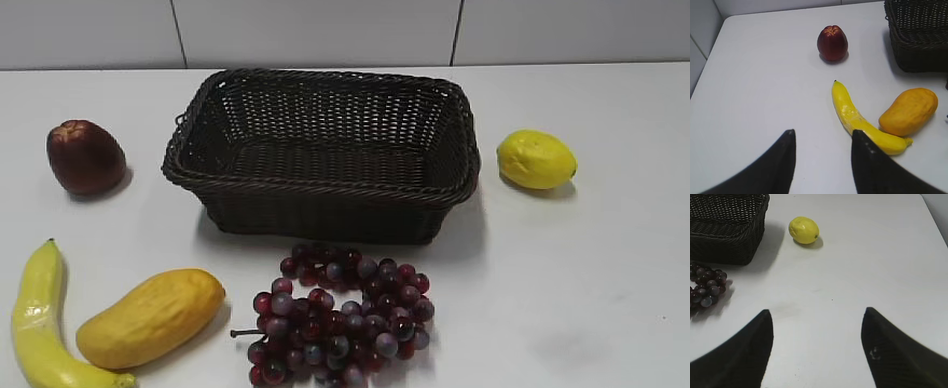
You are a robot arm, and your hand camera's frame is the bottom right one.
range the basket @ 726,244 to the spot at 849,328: 297 mm
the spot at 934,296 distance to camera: 390 mm
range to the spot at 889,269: 444 mm
